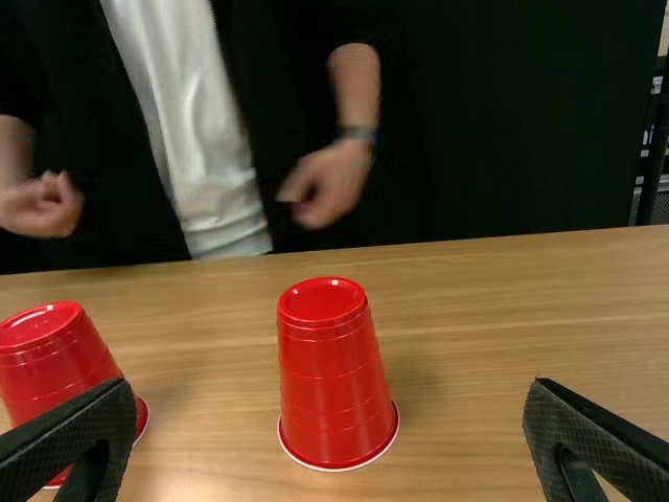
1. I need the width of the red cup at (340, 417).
7.4cm
